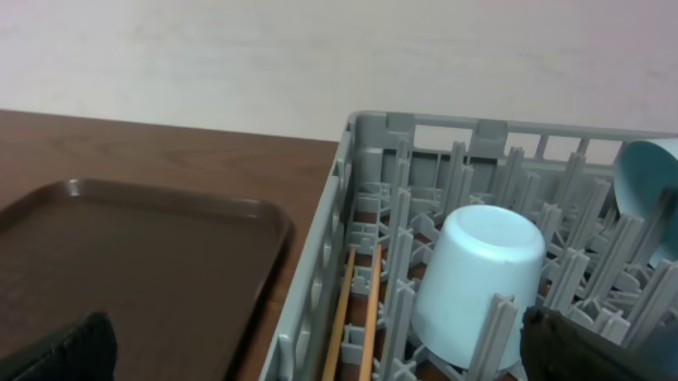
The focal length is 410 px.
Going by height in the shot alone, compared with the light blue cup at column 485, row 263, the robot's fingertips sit lower.
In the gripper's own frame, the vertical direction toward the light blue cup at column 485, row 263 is down.
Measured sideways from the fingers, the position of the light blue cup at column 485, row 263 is 97mm to the right.
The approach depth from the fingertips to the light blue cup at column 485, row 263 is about 120mm.
